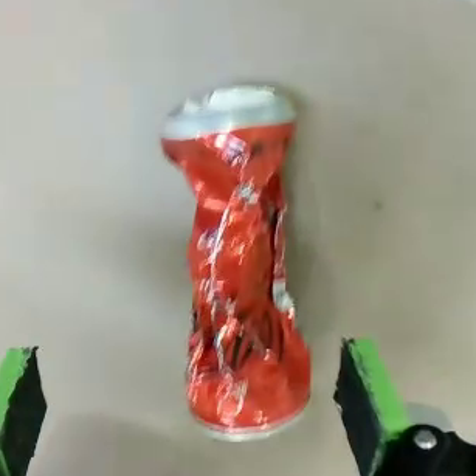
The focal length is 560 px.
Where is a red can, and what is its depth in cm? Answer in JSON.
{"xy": [227, 137], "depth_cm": 17.6}
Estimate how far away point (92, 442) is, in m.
0.27
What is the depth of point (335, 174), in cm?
22.1
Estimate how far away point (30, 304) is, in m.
0.26
